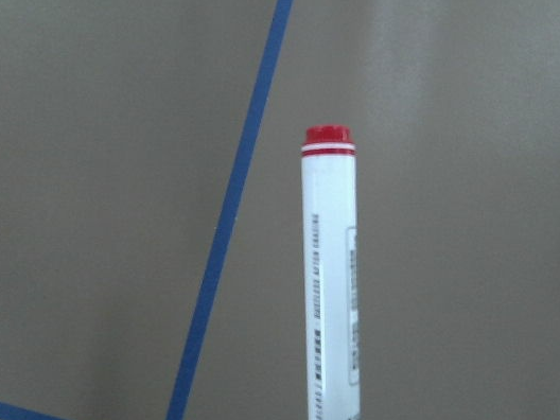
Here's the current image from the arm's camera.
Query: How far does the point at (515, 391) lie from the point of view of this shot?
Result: about 0.294 m
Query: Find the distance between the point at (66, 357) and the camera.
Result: about 0.299 m
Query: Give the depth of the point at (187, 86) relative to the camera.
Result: about 0.317 m
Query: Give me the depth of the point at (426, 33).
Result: about 0.319 m
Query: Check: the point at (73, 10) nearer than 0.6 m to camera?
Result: yes
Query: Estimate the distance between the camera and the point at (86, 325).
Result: about 0.301 m
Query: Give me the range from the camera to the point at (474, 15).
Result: about 0.320 m
